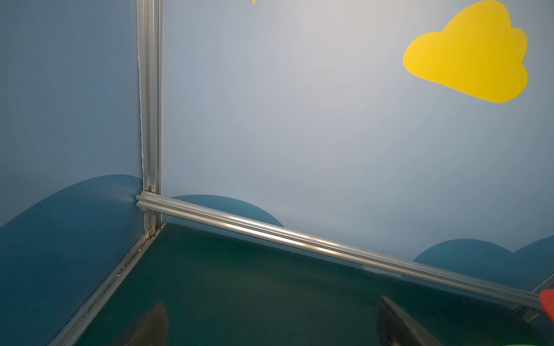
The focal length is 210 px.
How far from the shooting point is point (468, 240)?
0.59 metres

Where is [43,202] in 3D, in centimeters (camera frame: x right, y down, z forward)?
(-32.0, 3.7, 27.0)

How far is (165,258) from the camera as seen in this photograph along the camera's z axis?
0.46 m

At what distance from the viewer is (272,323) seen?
16.02 inches

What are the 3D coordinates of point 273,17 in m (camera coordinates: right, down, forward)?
(-0.008, -0.259, 0.399)

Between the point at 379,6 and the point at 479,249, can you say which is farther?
the point at 479,249

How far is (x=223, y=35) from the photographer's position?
1.340 ft

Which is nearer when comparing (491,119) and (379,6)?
(379,6)

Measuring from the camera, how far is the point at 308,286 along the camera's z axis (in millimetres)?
508

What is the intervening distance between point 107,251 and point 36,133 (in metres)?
0.24

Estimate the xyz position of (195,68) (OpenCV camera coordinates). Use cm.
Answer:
(-16.5, -19.3, 42.9)

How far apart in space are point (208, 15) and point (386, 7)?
1.031ft

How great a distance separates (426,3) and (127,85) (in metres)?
0.55

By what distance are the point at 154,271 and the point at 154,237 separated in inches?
3.76

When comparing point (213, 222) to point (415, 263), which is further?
point (415, 263)

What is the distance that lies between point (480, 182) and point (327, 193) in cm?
36.1

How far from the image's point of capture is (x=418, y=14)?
398 mm

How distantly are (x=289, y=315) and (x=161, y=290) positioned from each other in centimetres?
27.4

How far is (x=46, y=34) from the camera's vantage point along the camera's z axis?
0.26 m

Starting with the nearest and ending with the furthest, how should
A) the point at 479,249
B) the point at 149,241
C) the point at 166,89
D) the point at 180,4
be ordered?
the point at 180,4
the point at 166,89
the point at 149,241
the point at 479,249

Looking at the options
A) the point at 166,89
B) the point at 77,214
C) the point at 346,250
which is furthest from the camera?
the point at 346,250

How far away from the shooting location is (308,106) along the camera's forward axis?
45.4 centimetres

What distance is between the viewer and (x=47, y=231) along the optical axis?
27.8 cm
